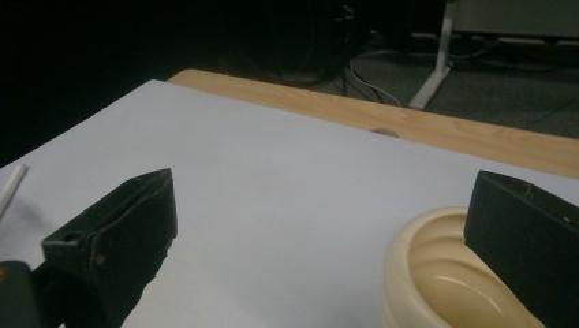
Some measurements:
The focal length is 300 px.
**Question:** Need the closer of the spot at x=303, y=239 and the spot at x=185, y=164 to the camera.
**Answer:** spot at x=303, y=239

**Question:** At what distance from the camera does the spot at x=329, y=230 appear, in cm? Roughly is fine. Just the number.
**Answer:** 31

**Question:** Say whether the spot at x=355, y=63 is located less than 100 centimetres from the camera that shot this.
**Answer:** No

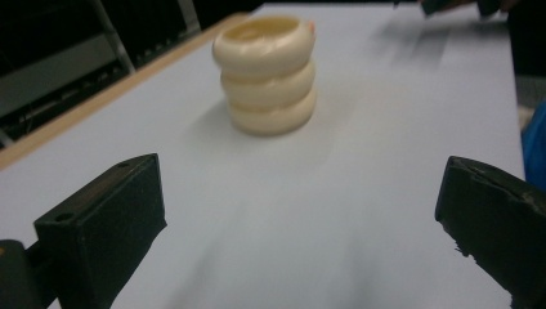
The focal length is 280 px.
**Question:** Need the closer of the spot at x=417, y=254 and the spot at x=276, y=113 to the camera.
**Answer:** spot at x=417, y=254

**Question:** At what distance from the camera does the spot at x=157, y=277 appear, in cm? Roughly is fine. Just the number.
**Answer:** 20

**Question:** Say whether the spot at x=420, y=254 is located less than 10 centimetres from the camera that shot this.
**Answer:** No

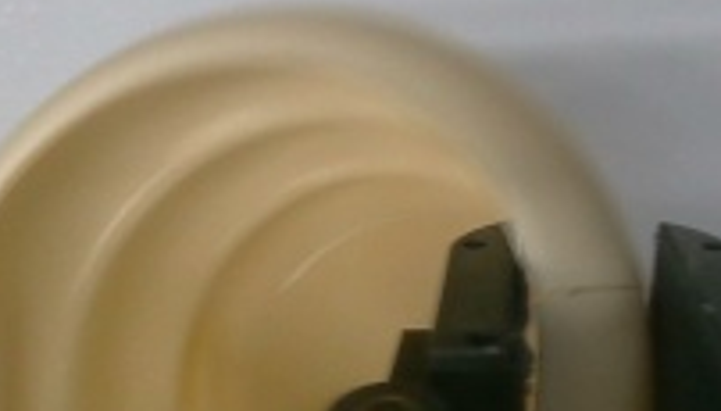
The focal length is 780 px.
**Question:** Need the closer of the spot at x=472, y=305 and the spot at x=323, y=276 to the camera.
**Answer:** spot at x=472, y=305

**Question:** At what distance from the camera does the spot at x=305, y=226 appear, in cm? Roughly is fine. Just the number.
**Answer:** 18

**Question:** Say whether the spot at x=190, y=244 is located less than 10 centimetres from the camera that shot this.
**Answer:** No

